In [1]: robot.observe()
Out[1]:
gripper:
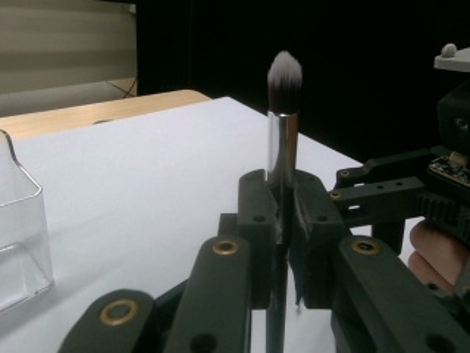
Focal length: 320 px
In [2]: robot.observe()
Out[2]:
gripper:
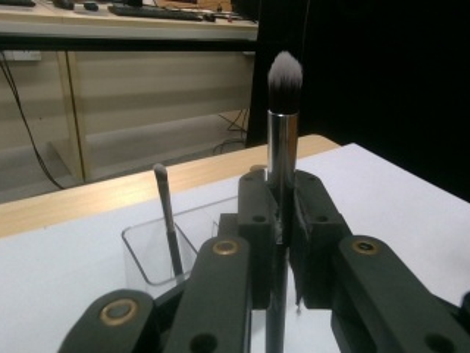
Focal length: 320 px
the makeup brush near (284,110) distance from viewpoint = 8.3 centimeters.
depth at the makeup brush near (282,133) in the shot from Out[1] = 8.6 centimeters.
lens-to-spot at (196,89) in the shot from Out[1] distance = 151.7 centimeters.
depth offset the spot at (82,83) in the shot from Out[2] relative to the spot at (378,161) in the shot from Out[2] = 71.1 centimeters.
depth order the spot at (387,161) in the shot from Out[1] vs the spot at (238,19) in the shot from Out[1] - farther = The spot at (238,19) in the shot from Out[1].
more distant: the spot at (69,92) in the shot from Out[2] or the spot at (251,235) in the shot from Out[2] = The spot at (69,92) in the shot from Out[2].
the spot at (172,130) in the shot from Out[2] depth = 189.6 centimeters.
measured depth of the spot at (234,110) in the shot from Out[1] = 58.5 centimeters.
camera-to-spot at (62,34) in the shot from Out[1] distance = 141.3 centimeters.
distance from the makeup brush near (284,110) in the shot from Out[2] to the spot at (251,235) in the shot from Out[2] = 3.3 centimeters.
